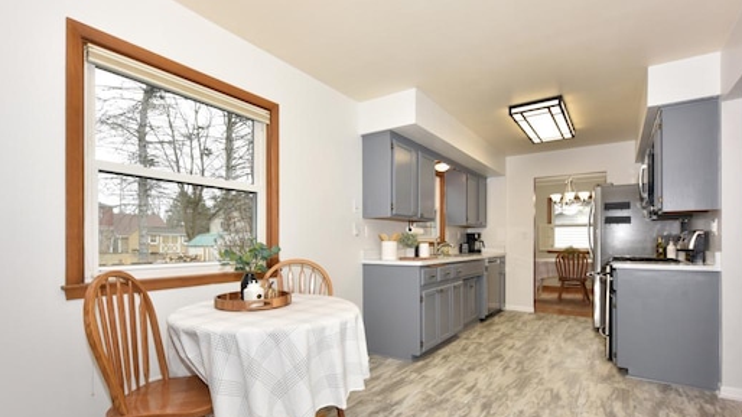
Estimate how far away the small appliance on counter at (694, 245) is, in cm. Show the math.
Opposite edges: (696, 230), (696, 264)
Real size: about 28.4 cm
Size in pixels = 264 - 230 = 34 px
Focal length: about 390 px
Distance = focal length * real size / size in pixels = 390 * 28.4 / 34 = 325.8 cm
